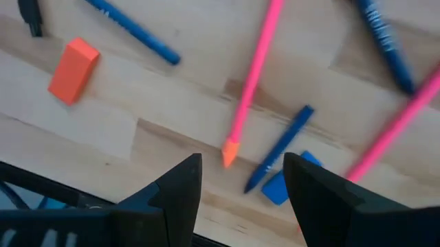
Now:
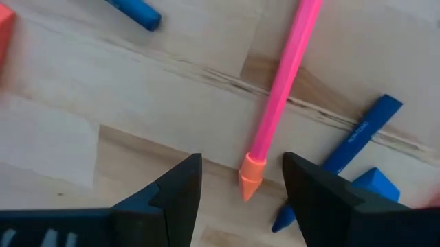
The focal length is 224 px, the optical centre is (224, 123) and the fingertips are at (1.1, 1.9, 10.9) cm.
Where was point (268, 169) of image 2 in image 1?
[239, 149]
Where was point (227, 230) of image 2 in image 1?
[215, 192]
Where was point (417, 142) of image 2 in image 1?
[332, 134]
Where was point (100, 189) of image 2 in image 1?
[134, 160]
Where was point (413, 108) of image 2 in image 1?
[325, 113]
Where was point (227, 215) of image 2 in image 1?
[213, 180]
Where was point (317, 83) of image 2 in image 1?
[267, 96]
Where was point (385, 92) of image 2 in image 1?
[307, 102]
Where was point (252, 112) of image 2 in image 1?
[230, 113]
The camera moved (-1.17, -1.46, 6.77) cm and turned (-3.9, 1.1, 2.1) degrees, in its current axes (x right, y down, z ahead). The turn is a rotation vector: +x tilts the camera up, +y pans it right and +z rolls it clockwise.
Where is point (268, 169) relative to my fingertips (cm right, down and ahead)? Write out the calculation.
In image 1: (239, 149)
Lens distortion: small
Without the rotation = (239, 149) rotated by (3.9, -1.1, -2.1) degrees = (235, 133)
Shift in y = 133 − 169 = -36 px
Pixels from centre = 133 − 123 = 10 px
Depth = (focal length × move down − pixels from centre × move ahead) / shift = (224 × (-1.46) − 10 × 6.77) / (-36) = (-327.04 − 67.7) / (-36) = -394.74 / (-36) = 11.0 cm
Right of the camera = (x − centre x) × depth / focal length = (268 − 224) × 11.0 / 224 = 2.2 cm
Down from the camera = (y − centre y) × depth / focal length = (169 − 123) × 11.0 / 224 = 2.3 cm
From the fingertips = (right, down, depth) − fingertips = (2.2, 2.3, 11.0) − (1.1, 1.9, 10.9) = (1.1, 0.4, 0.1) cm
Between the fingers? yes
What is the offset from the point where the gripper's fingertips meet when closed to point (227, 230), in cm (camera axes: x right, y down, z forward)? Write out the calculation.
In image 1: (215, 192)
Lens distortion: small
Without the rotation = (215, 192) rotated by (3.9, -1.1, -2.1) degrees = (213, 176)
Shift in y = 176 − 230 = -54 px
Pixels from centre = 176 − 123 = 53 px
Depth = (focal length × move down − pixels from centre × move ahead) / shift = (224 × (-1.46) − 53 × 6.77) / (-54) = (-327.04 − 358.81) / (-54) = -685.85 / (-54) = 12.7 cm
Right of the camera = (x − centre x) × depth / focal length = (227 − 224) × 12.7 / 224 = 0.2 cm
Down from the camera = (y − centre y) × depth / focal length = (230 − 123) × 12.7 / 224 = 6.1 cm
From the fingertips = (right, down, depth) − fingertips = (0.2, 6.1, 12.7) − (1.1, 1.9, 10.9) = (-0.9, 4.2, 1.8) cm
Between the fingers? no
